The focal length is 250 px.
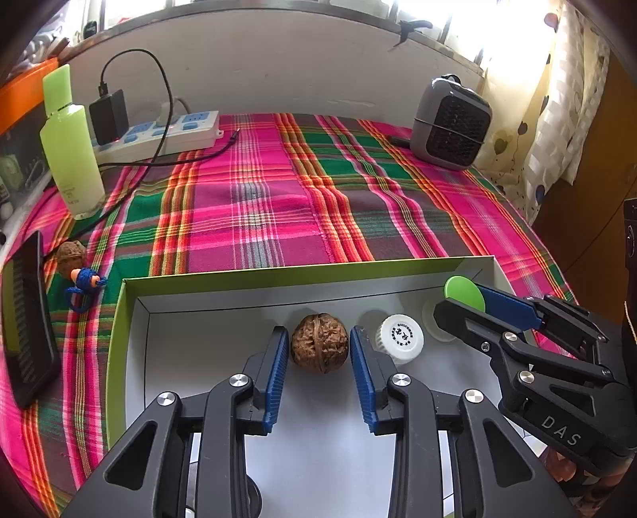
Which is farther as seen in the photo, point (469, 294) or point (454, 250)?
point (454, 250)

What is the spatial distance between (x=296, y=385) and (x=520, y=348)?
0.357ft

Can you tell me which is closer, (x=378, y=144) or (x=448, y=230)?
(x=448, y=230)

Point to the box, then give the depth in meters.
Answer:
[207, 281], 0.110 meters

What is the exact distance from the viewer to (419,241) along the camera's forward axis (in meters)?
0.199

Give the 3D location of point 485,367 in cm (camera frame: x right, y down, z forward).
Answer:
(11.9, 6.8, 13.5)

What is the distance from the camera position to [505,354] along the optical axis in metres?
0.080

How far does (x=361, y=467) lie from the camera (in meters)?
0.094

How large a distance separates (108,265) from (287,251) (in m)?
0.138

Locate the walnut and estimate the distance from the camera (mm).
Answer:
(319, 348), 106 mm

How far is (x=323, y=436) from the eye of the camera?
0.102 metres

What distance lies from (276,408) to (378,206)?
0.611 feet

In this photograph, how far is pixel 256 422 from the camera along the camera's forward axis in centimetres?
6.4

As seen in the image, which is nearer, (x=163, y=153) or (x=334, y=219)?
(x=334, y=219)

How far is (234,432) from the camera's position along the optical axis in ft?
0.180

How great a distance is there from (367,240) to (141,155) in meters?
0.267

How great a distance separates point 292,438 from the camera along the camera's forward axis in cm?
9.9

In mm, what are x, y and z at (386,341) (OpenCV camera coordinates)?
(35, 36, 118)

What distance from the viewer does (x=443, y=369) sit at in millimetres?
131
